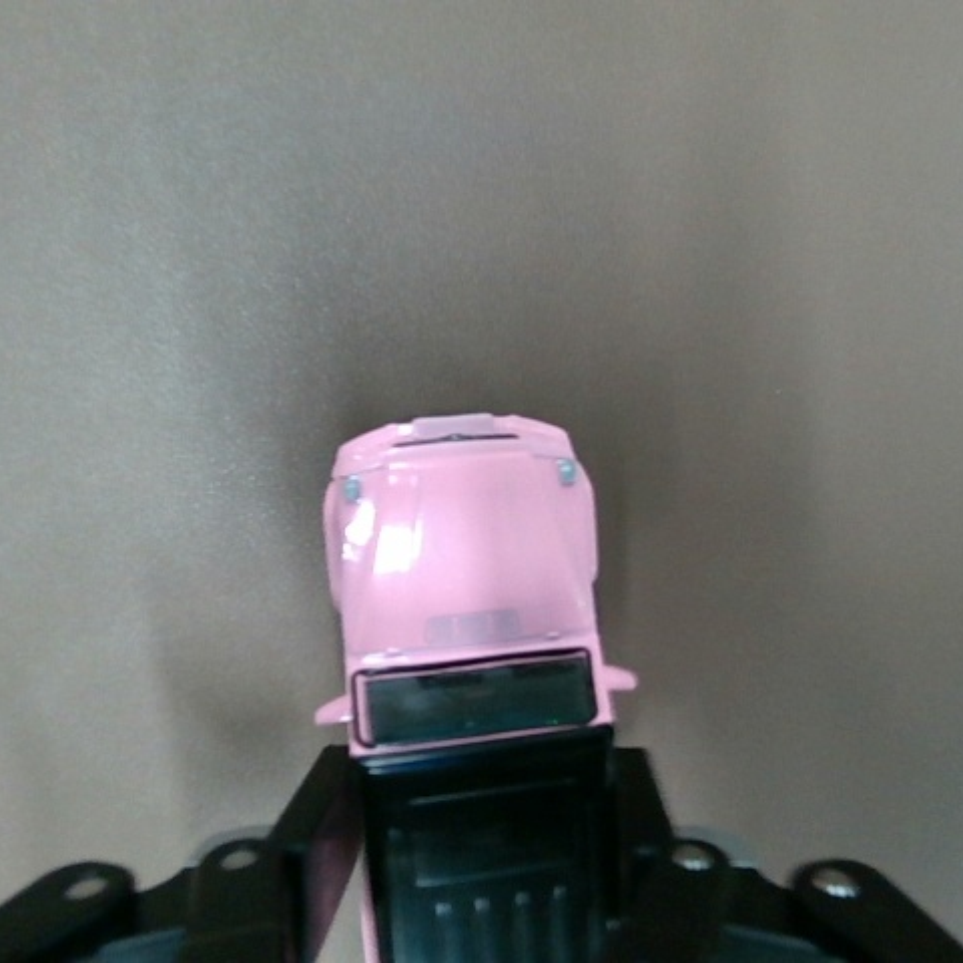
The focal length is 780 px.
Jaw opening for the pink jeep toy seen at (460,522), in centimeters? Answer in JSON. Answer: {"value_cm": 4.8}
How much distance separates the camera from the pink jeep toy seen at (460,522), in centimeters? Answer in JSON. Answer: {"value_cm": 13.7}
